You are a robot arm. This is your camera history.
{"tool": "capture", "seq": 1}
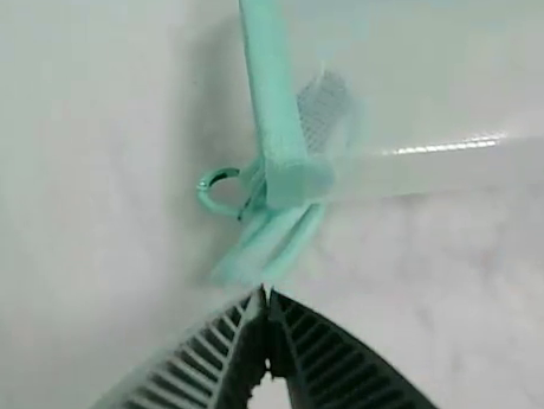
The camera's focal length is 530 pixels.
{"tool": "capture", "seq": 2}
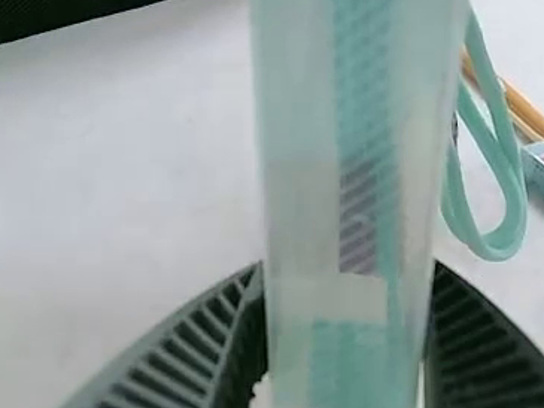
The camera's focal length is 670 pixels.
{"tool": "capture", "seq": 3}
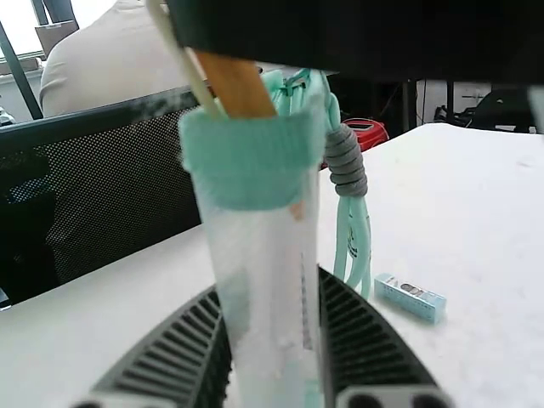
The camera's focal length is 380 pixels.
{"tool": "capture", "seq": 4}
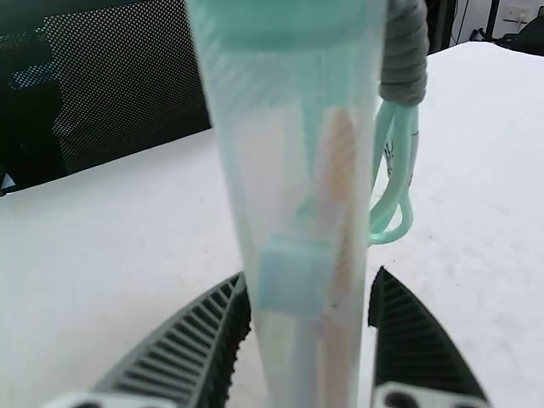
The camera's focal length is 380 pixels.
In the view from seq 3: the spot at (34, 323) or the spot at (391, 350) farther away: The spot at (34, 323).
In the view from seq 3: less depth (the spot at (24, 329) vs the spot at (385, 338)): The spot at (385, 338).
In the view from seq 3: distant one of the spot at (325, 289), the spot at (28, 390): The spot at (28, 390).
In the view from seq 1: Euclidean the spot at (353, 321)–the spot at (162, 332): 6.7 cm.
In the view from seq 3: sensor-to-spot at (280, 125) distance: 7.1 cm.
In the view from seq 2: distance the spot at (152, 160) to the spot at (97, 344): 10.7 cm.
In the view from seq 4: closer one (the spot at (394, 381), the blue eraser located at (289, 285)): The spot at (394, 381).
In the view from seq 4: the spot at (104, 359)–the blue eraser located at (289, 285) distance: 20.0 cm.
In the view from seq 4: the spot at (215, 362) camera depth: 9.1 cm.
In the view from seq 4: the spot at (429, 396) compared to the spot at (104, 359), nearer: The spot at (429, 396).
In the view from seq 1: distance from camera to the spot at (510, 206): 19.5 cm.
